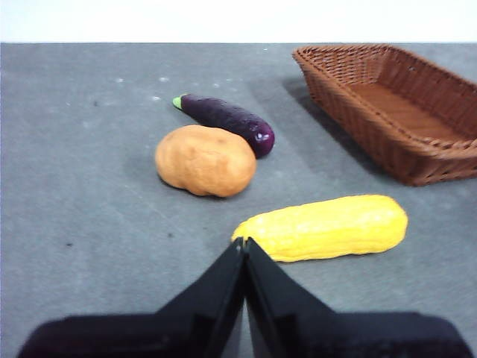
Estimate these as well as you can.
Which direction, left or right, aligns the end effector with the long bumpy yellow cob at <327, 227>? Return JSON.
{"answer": "right"}
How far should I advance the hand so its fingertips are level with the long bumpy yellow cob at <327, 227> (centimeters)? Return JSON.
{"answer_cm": 9.9}
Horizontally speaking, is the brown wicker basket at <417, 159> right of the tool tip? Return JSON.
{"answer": true}
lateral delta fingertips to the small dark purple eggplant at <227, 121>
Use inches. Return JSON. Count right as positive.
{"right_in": -0.7}
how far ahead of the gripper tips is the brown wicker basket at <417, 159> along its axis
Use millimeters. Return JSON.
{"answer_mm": 182}
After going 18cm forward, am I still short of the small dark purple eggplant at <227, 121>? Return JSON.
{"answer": true}
